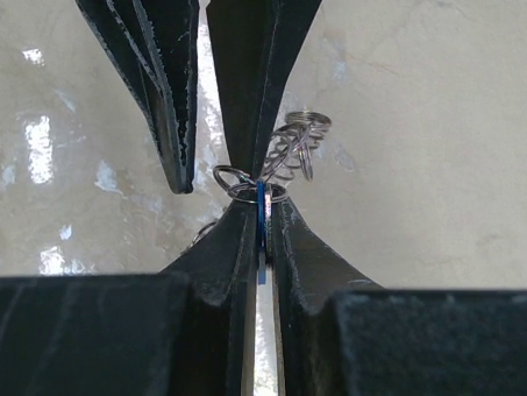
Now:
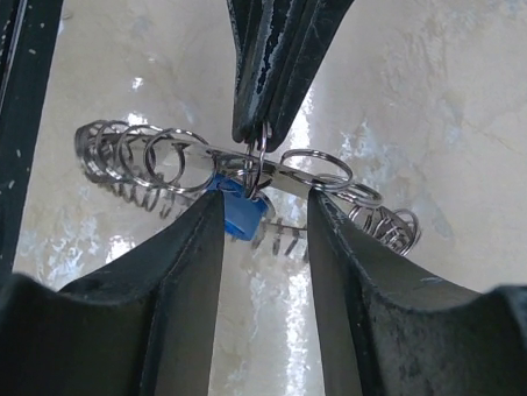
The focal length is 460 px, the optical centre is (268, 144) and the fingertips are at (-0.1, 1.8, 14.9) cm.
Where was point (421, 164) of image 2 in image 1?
[315, 104]
